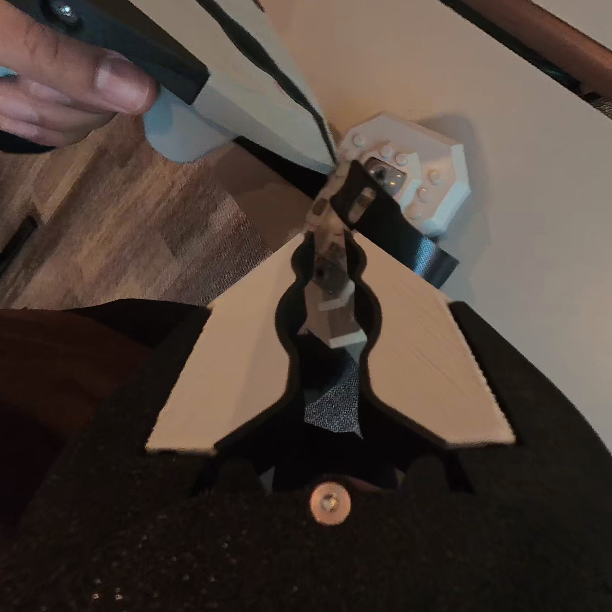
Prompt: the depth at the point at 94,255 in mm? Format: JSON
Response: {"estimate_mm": 1547}

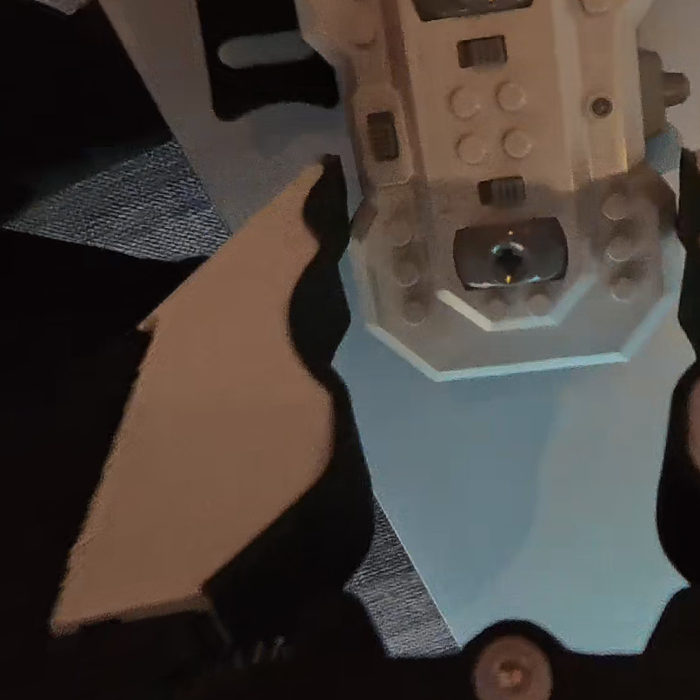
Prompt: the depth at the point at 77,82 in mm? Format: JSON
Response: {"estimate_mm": 529}

